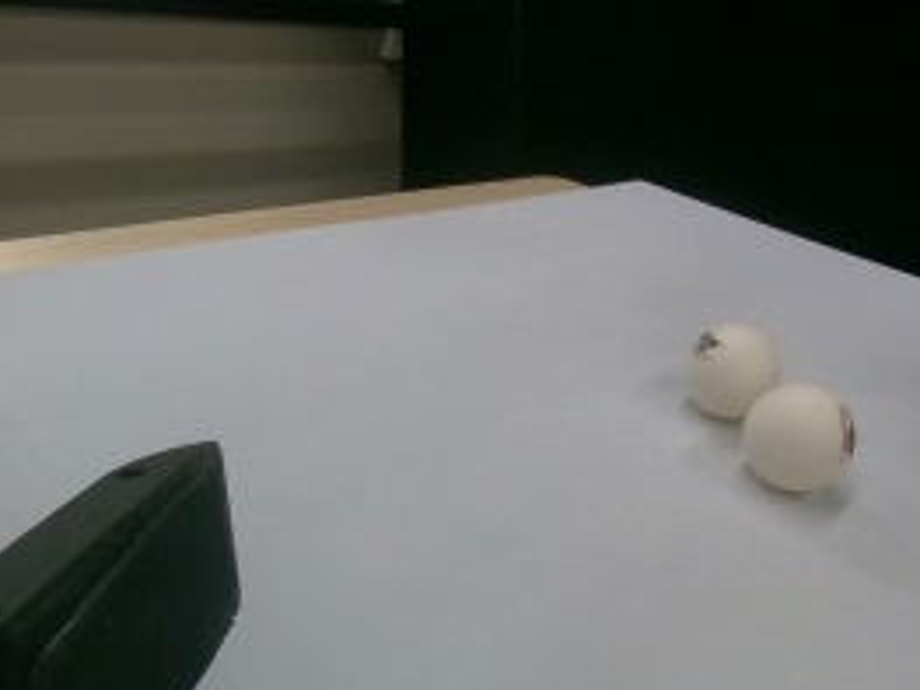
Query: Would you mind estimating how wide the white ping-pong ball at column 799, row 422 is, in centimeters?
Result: approx. 3.7 cm
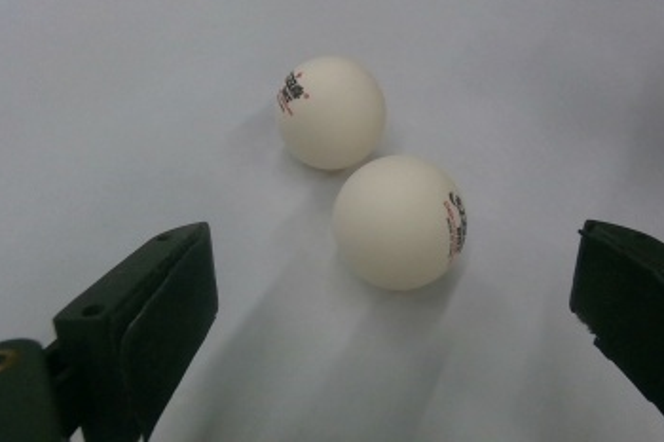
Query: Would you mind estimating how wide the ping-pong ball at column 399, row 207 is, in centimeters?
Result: approx. 3.7 cm
